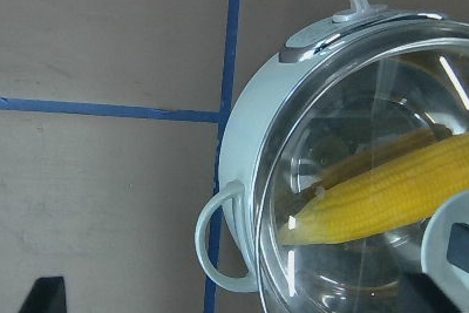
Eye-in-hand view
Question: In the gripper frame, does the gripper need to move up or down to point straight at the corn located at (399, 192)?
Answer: down

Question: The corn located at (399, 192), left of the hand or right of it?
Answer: right

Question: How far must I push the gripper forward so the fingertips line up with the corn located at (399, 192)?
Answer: roughly 23.3 cm

